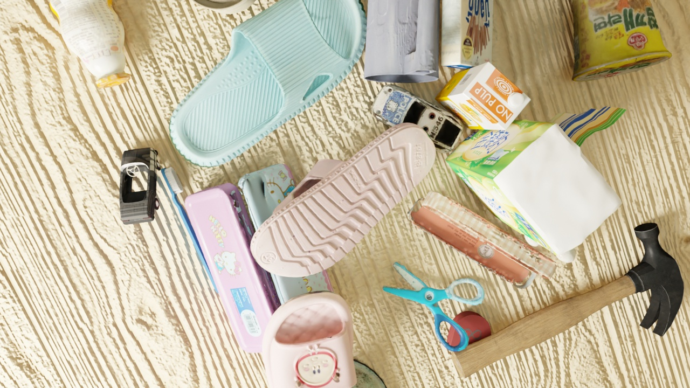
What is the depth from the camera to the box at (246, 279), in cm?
59.4
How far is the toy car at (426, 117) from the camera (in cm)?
58.7
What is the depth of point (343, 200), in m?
0.540
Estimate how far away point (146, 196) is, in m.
0.548
